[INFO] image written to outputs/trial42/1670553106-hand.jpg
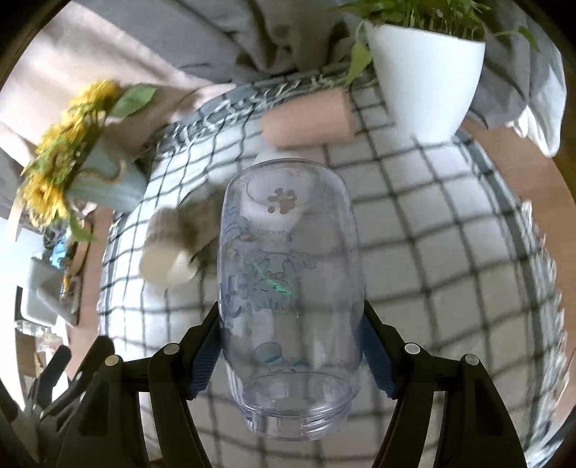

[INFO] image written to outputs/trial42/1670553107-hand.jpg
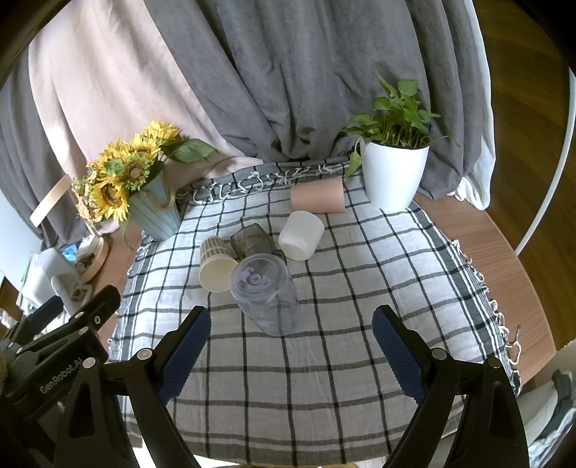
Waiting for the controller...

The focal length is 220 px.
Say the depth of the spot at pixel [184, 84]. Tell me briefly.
Close to 403 millimeters.
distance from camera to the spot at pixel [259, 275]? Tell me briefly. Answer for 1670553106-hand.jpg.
Close to 90 millimeters.
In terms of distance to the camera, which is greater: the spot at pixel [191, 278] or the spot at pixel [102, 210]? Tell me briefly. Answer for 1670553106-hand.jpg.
Probably the spot at pixel [102, 210].
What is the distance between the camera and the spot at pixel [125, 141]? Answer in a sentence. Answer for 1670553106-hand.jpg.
I'd estimate 343 millimeters.
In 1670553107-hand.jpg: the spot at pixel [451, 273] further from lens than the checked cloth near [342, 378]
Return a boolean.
true
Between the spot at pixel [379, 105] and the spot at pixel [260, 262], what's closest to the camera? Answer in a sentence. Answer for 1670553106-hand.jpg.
The spot at pixel [260, 262] sits closer.
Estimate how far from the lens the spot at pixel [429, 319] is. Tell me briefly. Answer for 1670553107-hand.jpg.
267 millimeters.
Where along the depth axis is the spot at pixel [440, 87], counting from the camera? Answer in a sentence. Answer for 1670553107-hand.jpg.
That's 274 millimeters.
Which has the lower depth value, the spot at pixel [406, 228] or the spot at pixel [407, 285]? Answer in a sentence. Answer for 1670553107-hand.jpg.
That would be the spot at pixel [407, 285].
